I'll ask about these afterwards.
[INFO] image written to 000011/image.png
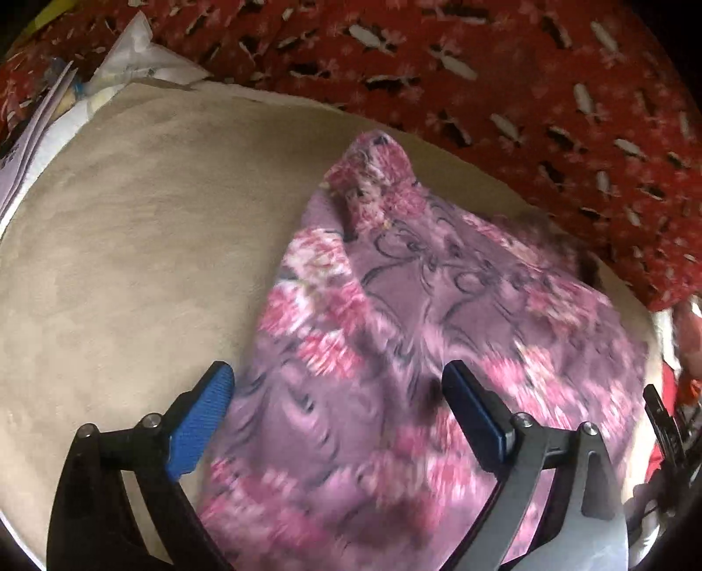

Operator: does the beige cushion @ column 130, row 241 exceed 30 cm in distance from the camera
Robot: no
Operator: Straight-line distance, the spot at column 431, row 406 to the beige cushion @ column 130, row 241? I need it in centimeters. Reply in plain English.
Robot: Best guess: 17.8 cm.
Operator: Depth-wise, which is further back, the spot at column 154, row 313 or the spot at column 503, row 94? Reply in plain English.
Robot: The farther one is the spot at column 503, row 94.
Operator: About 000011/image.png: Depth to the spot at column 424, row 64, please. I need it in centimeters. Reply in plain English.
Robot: Close to 17.3 cm.
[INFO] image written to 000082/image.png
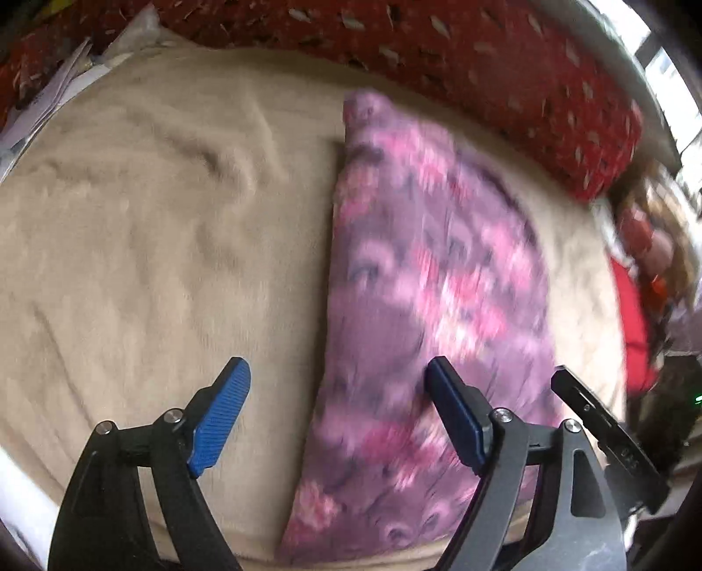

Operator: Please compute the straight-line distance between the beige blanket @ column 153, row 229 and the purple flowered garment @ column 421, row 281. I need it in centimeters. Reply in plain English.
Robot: That's roughly 16.6 cm.
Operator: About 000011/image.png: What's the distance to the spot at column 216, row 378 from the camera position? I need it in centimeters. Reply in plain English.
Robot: I'd estimate 9.1 cm.
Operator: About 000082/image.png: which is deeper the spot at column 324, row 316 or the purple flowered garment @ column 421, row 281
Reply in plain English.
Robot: The spot at column 324, row 316 is farther.
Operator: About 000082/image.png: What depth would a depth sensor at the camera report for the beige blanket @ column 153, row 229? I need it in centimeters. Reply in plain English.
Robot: The depth is 14.0 cm.
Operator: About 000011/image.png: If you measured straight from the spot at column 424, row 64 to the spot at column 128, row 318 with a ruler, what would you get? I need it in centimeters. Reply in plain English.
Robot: Just about 29.3 cm.
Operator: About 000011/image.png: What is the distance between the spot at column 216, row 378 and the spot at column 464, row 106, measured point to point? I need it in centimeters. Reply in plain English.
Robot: Best guess: 28.9 cm.
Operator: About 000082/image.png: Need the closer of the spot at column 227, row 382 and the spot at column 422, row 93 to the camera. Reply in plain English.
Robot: It's the spot at column 227, row 382.
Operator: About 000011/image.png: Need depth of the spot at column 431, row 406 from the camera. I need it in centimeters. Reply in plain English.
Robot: That's 10.8 cm.
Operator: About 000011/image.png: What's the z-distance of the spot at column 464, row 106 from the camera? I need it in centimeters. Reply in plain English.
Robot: Maybe 19.8 cm.
